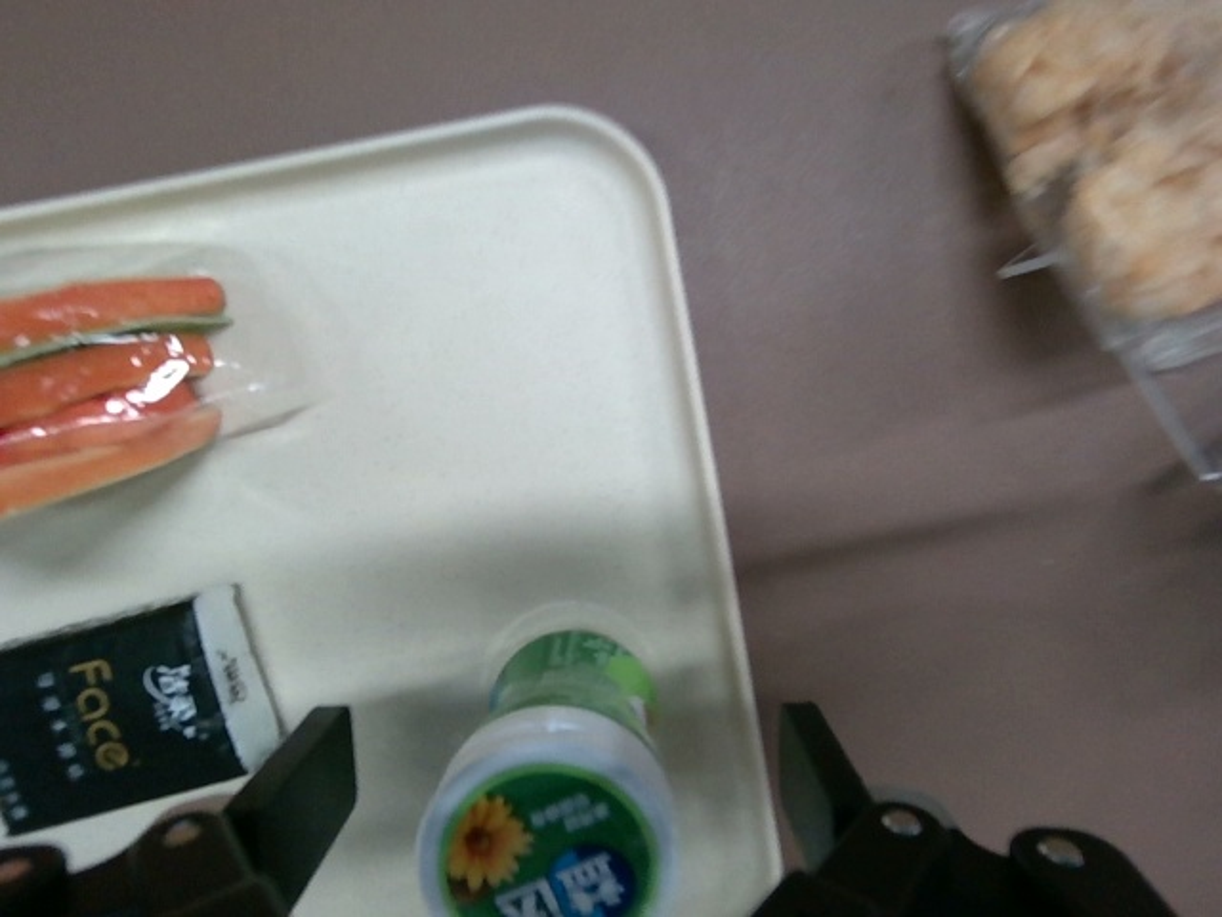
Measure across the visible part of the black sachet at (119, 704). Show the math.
Real size ≈ 5.3 cm
Edges: (97, 623), (147, 801)
Size in pixels = √((147 − 97)² + (801 − 623)²) = 185 px
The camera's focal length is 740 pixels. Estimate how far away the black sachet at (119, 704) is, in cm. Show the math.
Depth = focal length × real size ÷ size in pixels = 740 × 5.3 ÷ 185 = 21.2 cm
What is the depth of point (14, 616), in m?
0.232
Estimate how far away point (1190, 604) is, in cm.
23.1
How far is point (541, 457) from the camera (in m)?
0.227
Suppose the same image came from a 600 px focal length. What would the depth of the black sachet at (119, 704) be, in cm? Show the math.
Depth = focal length × real size ÷ size in pixels = 600 × 5.3 ÷ 185 = 17.2 cm
